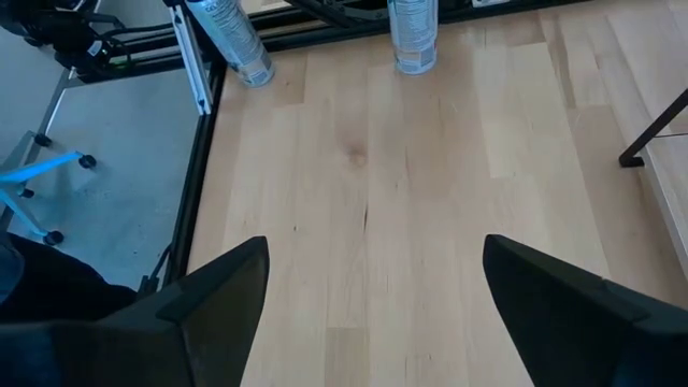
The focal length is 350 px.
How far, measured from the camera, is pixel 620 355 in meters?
0.060

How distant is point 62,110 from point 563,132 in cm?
255.4

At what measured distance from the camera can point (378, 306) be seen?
14.72 inches

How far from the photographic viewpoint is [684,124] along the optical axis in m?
0.371

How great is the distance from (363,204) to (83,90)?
237.2 centimetres

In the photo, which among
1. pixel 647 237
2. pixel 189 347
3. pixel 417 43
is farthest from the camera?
pixel 417 43

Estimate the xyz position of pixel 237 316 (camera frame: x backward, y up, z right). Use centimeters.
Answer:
(-8.0, -2.8, -2.4)

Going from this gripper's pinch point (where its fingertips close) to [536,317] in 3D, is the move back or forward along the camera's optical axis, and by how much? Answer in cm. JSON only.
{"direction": "back", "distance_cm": 2.7}

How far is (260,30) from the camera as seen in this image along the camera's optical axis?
1.913ft

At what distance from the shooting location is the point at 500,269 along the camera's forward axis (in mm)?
97

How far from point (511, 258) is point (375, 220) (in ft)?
1.055

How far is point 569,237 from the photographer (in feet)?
1.169

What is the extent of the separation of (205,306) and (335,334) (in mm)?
334

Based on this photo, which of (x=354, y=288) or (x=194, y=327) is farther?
(x=354, y=288)

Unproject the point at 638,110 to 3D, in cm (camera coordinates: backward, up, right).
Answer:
(-39.0, 9.4, 33.4)

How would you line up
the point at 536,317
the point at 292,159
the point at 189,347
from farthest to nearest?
the point at 292,159 → the point at 536,317 → the point at 189,347

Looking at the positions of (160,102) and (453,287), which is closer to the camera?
(453,287)

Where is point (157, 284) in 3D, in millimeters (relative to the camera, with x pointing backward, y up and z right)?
(-422, -111, -225)

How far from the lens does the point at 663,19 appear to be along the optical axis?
426mm

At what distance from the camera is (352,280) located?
15.43 inches

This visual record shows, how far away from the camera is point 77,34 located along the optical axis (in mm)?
565

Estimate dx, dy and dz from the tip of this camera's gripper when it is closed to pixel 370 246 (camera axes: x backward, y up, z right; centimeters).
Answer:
(-29.3, -4.3, 2.1)

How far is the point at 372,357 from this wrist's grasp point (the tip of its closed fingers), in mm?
289

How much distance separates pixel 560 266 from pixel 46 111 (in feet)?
9.079

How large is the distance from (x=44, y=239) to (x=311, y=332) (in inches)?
72.23

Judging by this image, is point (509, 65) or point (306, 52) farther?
point (306, 52)

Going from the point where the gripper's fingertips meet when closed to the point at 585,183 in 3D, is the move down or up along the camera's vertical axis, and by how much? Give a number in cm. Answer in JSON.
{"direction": "up", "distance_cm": 2.9}
